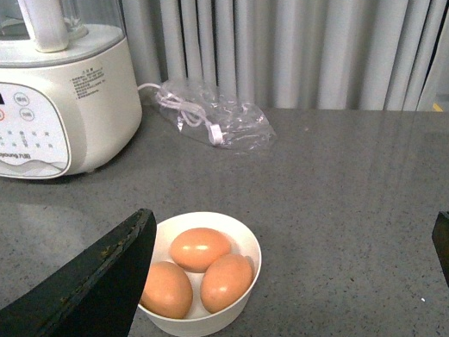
lateral and vertical fingertip move to the bowl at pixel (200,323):
Left: 5.6 cm, then down: 18.7 cm
forward reach from the jaw tips to the bowl:
8.5 cm
the white blender left/right of gripper:
Left
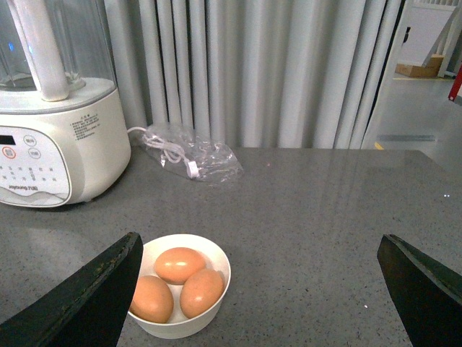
lateral and vertical fingertip move to the egg at pixel (153,298):
Left: 8.7 cm, then down: 17.9 cm
forward reach from the jaw tips to the egg at pixel (153,298):
11.1 cm
the white blender left/right of gripper:
Left
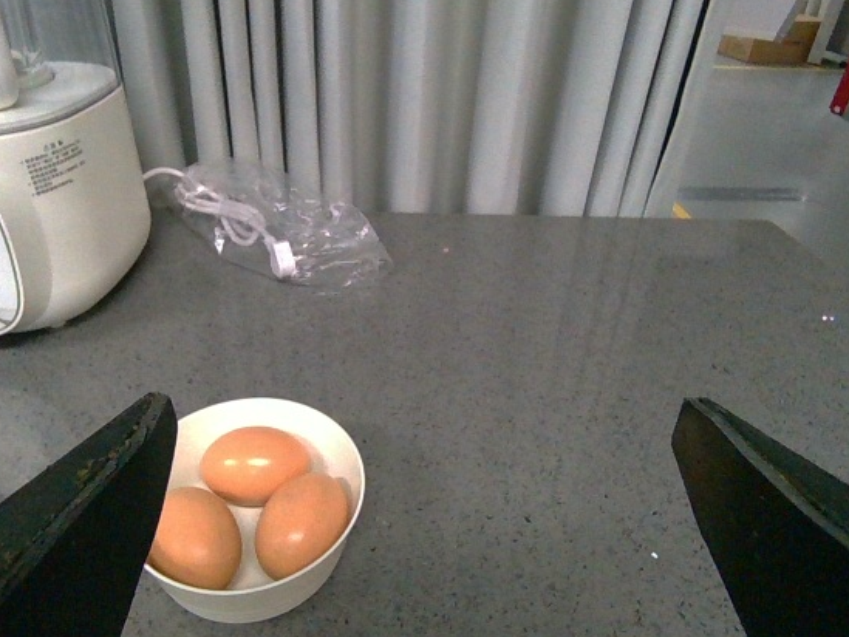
lateral and vertical fingertip move to the bowl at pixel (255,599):
Left: 5.6 cm, then down: 18.8 cm
forward reach from the jaw tips to the bowl:
8.5 cm
the egg at pixel (197,549) left/right of gripper:
Left
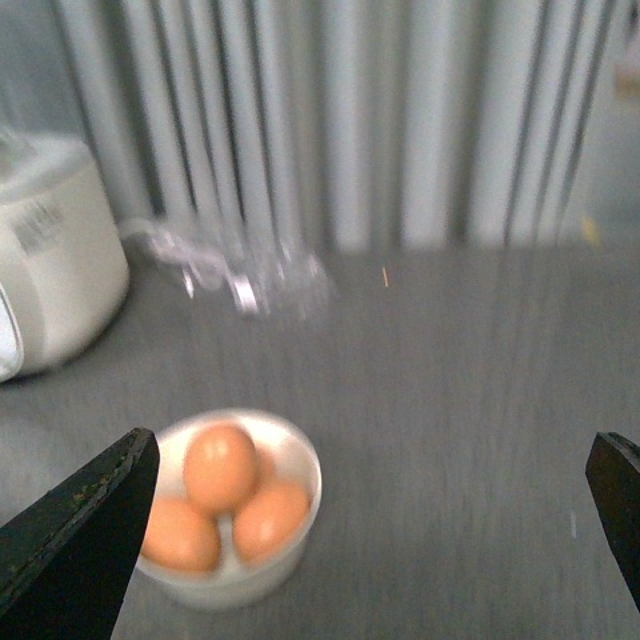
lateral and vertical fingertip move to the bowl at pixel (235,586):
Left: 5.1 cm, then down: 17.3 cm
forward reach from the jaw tips to the egg at pixel (182,539):
11.1 cm
the egg at pixel (182,539) left/right of gripper:
Left
